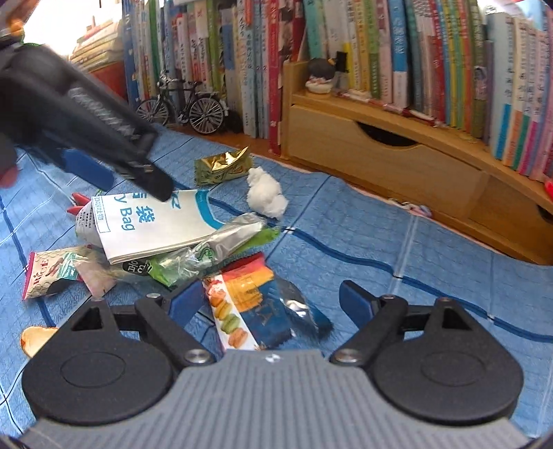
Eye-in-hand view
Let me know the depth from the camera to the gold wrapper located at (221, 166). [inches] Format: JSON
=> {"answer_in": 10.9}
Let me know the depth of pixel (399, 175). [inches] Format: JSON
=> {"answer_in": 10.4}
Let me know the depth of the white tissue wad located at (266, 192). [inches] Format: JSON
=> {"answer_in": 9.6}
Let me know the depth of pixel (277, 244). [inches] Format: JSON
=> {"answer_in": 8.8}
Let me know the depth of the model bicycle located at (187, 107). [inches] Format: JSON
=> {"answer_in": 15.5}
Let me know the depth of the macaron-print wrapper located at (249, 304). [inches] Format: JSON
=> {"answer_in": 6.1}
